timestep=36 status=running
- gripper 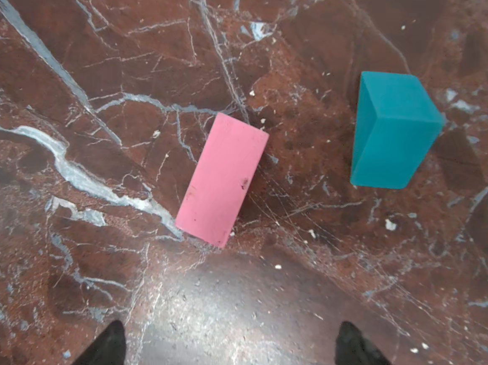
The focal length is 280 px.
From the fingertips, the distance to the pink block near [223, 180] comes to 7.0 cm.
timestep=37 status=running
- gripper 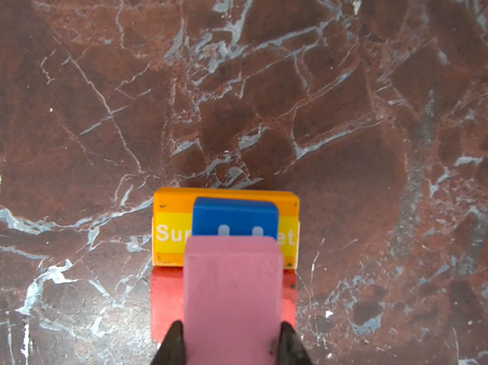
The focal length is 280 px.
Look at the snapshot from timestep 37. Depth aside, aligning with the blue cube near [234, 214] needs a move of 0.3 cm to the right and 3.1 cm up.
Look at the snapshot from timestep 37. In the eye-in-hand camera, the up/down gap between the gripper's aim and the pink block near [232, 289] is 2.4 cm up.
